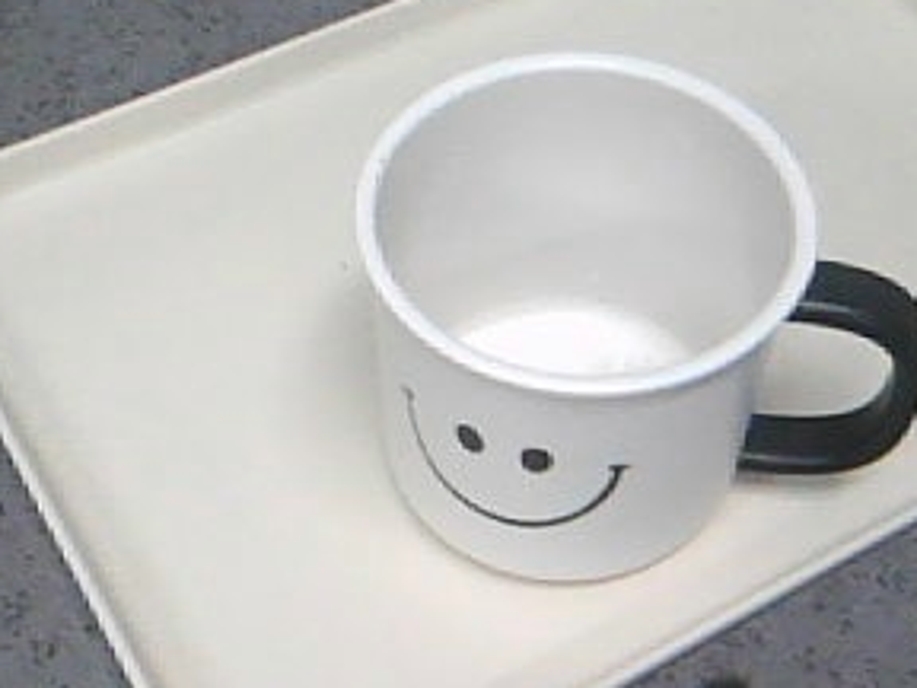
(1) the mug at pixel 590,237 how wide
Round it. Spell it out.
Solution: Ten centimetres.
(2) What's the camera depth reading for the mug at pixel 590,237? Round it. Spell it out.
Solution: Thirty-eight centimetres.
